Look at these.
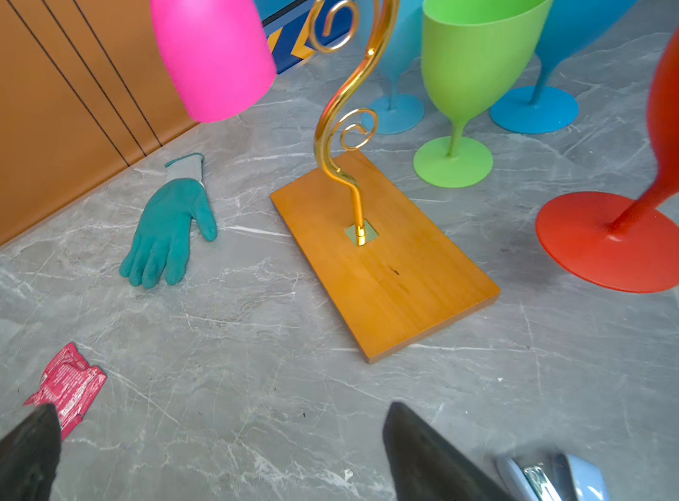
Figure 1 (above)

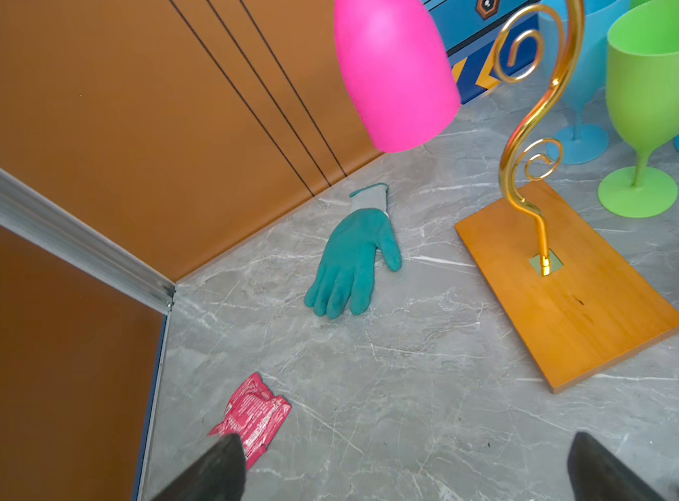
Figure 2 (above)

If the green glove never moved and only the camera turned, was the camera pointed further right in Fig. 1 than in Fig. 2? yes
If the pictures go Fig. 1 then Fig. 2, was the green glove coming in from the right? no
